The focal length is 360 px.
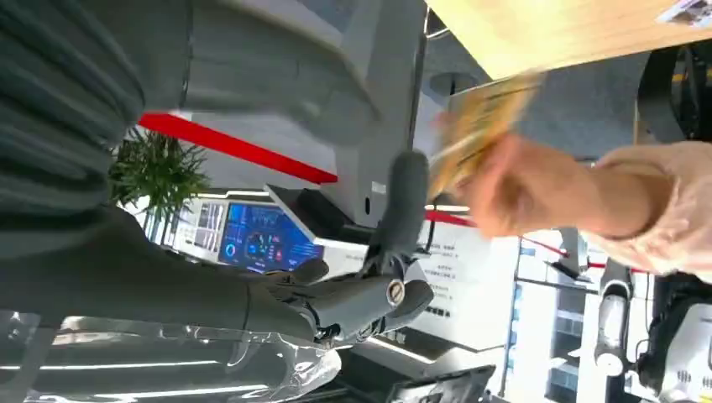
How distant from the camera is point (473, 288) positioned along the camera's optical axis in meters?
5.120

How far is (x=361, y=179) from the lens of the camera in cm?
103.7

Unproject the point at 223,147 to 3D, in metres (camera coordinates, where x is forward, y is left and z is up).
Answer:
(0.946, 0.347, 0.148)

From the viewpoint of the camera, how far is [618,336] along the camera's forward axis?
54.08 inches

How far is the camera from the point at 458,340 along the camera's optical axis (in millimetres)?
5031

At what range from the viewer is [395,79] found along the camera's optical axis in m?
1.163

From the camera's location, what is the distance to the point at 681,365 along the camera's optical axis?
1.215 metres

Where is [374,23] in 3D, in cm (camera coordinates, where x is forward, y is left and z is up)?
(109.7, -5.3, 54.9)

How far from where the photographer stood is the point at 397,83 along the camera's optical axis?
3.830ft

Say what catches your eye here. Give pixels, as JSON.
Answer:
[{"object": "card", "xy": [483, 118]}]

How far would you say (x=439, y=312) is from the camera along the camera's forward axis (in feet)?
17.419
